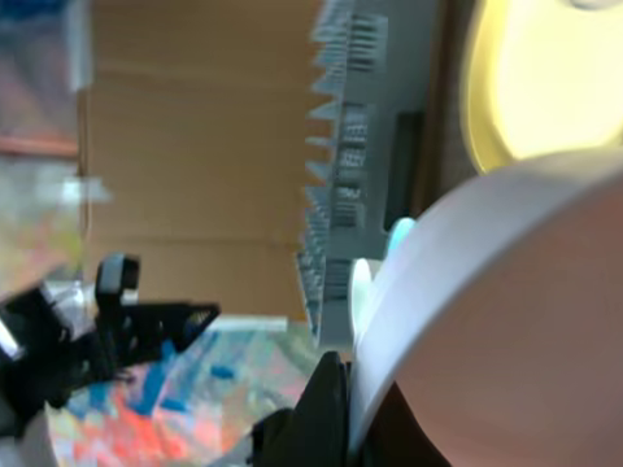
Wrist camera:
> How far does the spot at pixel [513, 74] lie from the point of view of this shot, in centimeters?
28.3
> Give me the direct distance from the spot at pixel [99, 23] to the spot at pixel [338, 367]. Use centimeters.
107.6
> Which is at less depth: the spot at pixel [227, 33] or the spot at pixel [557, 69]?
spot at pixel [557, 69]
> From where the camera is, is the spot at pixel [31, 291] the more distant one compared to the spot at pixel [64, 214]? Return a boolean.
False
